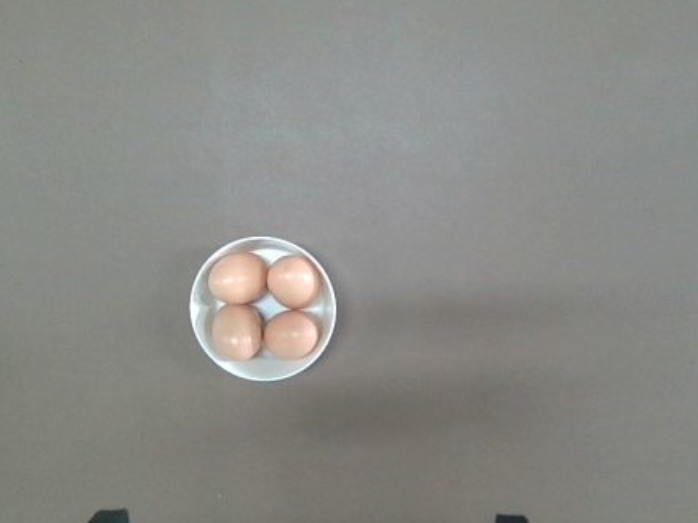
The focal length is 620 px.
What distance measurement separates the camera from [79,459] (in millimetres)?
569

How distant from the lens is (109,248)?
1.806ft

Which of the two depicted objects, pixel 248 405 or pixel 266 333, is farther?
pixel 248 405

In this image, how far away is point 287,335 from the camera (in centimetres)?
50.7

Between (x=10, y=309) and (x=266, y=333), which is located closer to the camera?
(x=266, y=333)

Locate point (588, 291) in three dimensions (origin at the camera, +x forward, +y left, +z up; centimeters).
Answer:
(54.4, -21.2, -2.7)

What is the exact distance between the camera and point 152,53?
0.535 meters

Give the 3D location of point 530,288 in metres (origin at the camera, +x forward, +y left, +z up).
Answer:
(0.545, -0.161, -0.025)

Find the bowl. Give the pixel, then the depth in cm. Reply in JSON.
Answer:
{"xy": [264, 311], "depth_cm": 53.4}

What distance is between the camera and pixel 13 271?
55.5 cm

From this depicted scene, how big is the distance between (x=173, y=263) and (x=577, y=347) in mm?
367

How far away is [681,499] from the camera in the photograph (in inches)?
21.97

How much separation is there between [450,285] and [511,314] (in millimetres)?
61

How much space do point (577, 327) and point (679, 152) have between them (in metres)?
0.173

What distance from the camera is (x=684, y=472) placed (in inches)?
21.88

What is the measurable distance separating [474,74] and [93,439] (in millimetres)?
472

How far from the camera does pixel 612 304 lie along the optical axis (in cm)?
54.4
